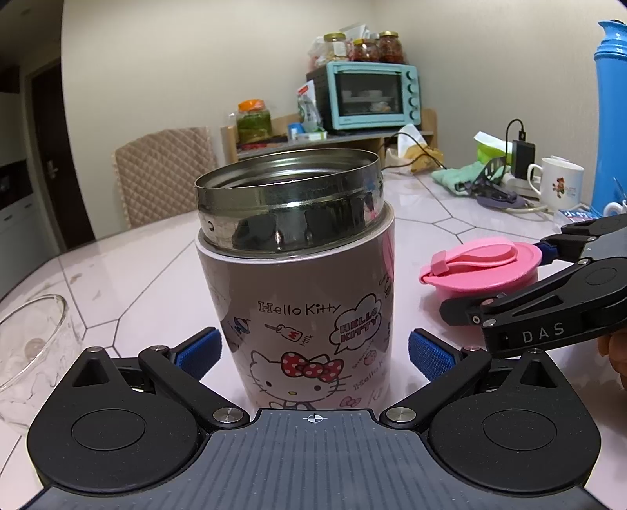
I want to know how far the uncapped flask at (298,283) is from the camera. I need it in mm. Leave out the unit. 93
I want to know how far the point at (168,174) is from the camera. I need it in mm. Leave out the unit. 1052
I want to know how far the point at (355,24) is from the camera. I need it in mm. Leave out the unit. 1091
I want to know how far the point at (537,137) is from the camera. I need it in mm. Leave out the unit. 714
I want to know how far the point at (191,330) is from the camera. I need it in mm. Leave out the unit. 233
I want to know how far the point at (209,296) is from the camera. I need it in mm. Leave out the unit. 279
